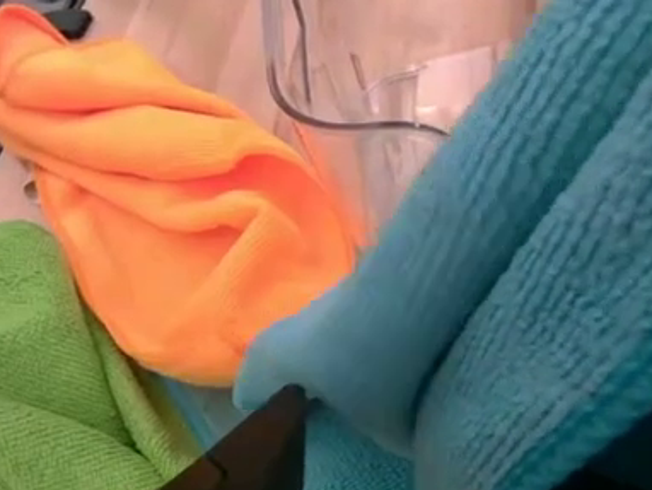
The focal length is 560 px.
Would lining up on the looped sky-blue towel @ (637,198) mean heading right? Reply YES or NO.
YES
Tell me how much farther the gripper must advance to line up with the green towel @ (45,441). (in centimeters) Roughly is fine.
6 cm
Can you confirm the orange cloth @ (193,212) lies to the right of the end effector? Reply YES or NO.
NO
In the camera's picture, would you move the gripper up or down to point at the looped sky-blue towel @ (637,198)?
Up
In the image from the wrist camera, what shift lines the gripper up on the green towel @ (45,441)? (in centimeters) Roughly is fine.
10 cm to the left, 5 cm down
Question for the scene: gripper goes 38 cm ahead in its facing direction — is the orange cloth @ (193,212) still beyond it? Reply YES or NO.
NO
